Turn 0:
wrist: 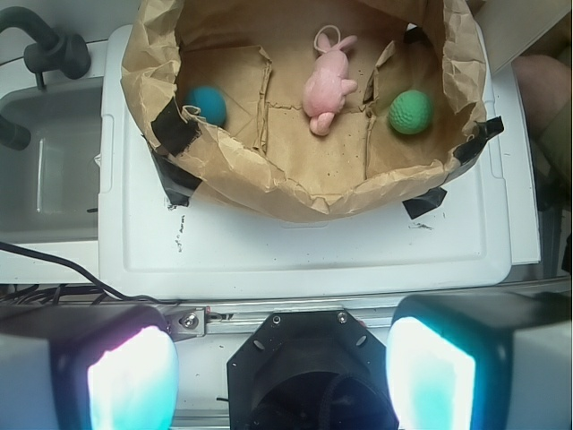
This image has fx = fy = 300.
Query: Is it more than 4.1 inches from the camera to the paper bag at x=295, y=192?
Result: yep
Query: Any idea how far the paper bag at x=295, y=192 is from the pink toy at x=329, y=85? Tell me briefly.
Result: Estimated: 6.1 inches.
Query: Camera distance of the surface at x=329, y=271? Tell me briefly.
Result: Approximately 11.3 inches.
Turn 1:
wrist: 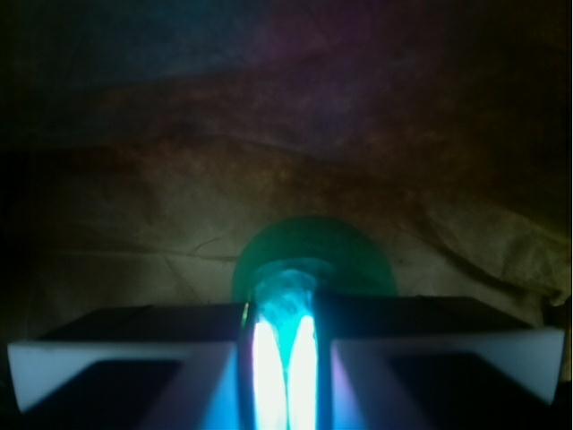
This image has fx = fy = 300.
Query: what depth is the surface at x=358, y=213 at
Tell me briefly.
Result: About 3.2 inches.
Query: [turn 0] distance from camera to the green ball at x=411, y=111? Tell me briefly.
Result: Its depth is about 10.4 inches.
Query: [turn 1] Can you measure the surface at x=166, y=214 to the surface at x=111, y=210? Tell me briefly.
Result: Close to 0.5 inches.
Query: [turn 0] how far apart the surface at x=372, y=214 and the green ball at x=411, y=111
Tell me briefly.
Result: Roughly 4.0 inches.
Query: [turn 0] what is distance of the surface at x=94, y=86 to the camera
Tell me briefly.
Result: Its depth is about 12.8 inches.
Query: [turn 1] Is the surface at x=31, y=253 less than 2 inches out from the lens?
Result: nope
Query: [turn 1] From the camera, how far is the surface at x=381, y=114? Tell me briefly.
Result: The surface at x=381, y=114 sits about 2.5 inches away.
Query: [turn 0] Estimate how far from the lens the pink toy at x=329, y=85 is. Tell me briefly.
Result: It's about 10.5 inches away.
